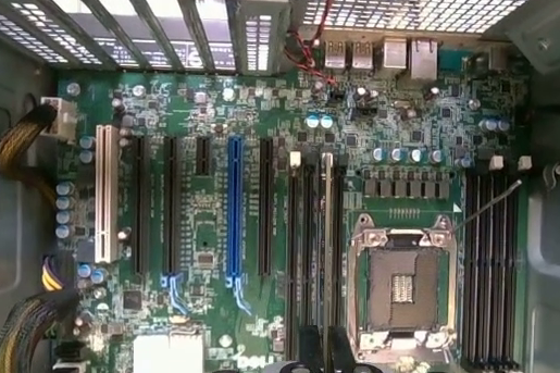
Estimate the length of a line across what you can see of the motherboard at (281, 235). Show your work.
Real size ≈ 31.8 cm
Endpoints: (59, 249), (522, 221)
Apparent size = √((522 - 59)² + (249 - 221)²) = 464 px
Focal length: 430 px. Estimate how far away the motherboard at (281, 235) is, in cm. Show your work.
Distance = focal length · real size / apparent size = 430 · 31.8 / 464 = 29.5 cm
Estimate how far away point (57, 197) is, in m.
0.28
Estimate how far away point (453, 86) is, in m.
0.30
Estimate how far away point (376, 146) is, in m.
0.29
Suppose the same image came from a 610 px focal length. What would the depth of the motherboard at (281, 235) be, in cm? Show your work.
Distance = focal length · real size / apparent size = 610 · 31.8 / 464 = 41.8 cm
